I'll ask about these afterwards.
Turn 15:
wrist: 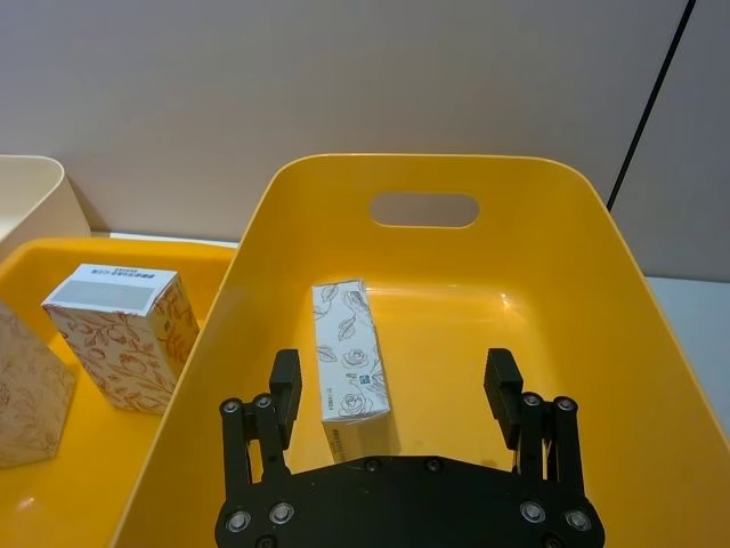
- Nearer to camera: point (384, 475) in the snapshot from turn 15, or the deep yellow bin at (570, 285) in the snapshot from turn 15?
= point (384, 475) in the snapshot from turn 15
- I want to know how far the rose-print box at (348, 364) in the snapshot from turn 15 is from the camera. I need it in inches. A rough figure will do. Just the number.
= 10
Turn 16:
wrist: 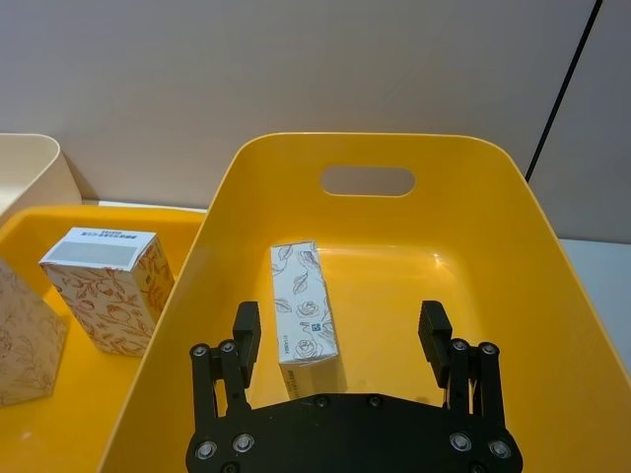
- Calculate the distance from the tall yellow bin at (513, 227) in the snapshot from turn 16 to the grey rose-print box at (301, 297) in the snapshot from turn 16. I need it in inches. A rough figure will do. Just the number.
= 6
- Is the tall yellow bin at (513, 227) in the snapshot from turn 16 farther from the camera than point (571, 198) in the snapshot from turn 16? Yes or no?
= no
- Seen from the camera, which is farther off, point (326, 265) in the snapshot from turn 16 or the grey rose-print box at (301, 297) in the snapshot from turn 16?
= point (326, 265) in the snapshot from turn 16
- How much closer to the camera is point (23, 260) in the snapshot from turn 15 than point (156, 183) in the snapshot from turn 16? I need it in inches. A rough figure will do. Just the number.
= 4
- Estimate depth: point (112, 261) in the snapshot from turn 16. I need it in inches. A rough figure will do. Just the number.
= 9
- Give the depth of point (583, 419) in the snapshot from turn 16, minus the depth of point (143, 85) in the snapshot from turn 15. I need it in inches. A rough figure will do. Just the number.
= -6
